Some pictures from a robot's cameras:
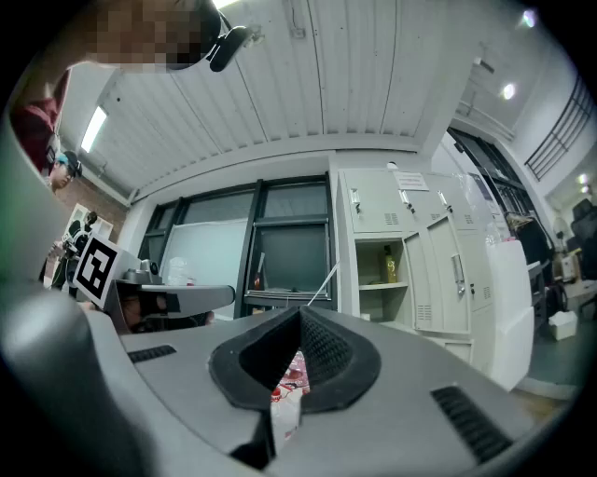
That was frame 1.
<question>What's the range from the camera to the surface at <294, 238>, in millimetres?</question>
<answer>1620 millimeters</answer>
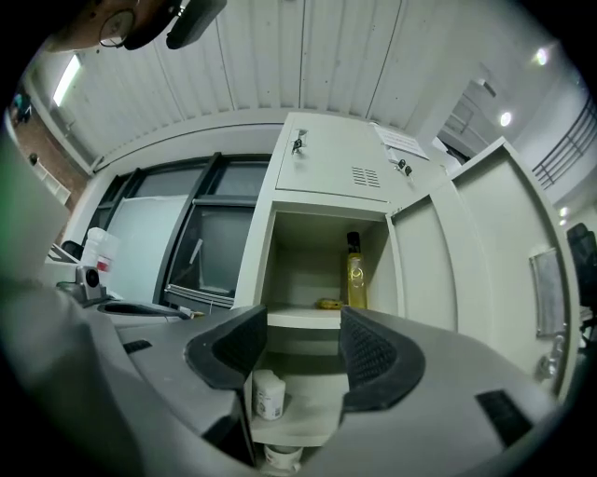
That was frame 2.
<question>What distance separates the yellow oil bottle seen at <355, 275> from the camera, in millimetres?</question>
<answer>313 millimeters</answer>
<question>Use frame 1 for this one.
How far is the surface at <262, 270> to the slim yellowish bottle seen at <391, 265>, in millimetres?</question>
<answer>1371 millimeters</answer>
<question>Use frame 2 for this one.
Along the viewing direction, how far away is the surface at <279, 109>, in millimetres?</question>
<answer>1196 millimeters</answer>
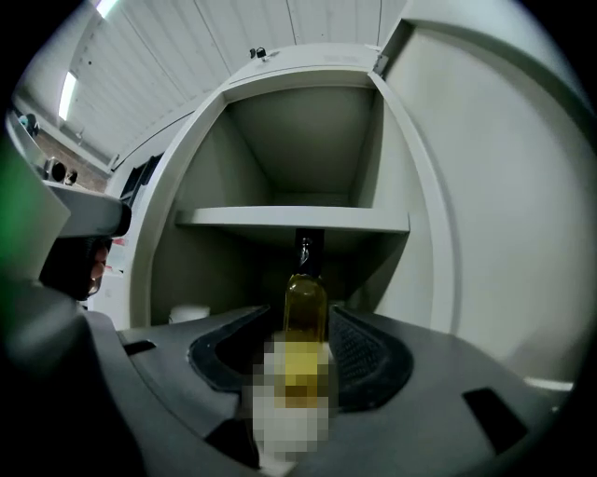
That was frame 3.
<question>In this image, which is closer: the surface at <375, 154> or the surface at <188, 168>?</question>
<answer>the surface at <188, 168></answer>
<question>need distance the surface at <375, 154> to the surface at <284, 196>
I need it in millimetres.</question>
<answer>396 millimeters</answer>
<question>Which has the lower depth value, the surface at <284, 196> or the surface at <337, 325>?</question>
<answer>the surface at <337, 325></answer>
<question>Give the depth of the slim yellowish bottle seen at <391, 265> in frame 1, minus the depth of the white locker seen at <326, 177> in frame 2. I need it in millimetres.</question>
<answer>341 millimeters</answer>
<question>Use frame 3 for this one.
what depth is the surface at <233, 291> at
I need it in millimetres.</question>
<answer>297 millimeters</answer>
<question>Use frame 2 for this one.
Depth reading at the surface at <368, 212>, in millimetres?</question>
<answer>279 millimeters</answer>
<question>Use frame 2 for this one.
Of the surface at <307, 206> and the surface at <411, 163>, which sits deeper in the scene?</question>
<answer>the surface at <411, 163></answer>
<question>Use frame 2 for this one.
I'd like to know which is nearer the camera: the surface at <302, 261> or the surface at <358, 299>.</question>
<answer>the surface at <358, 299></answer>
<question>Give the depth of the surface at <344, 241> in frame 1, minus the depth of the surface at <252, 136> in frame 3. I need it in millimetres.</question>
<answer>461 millimeters</answer>
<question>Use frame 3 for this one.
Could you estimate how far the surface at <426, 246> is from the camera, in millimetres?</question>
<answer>92 millimeters</answer>
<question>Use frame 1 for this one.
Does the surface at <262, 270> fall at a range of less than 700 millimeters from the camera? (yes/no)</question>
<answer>no</answer>
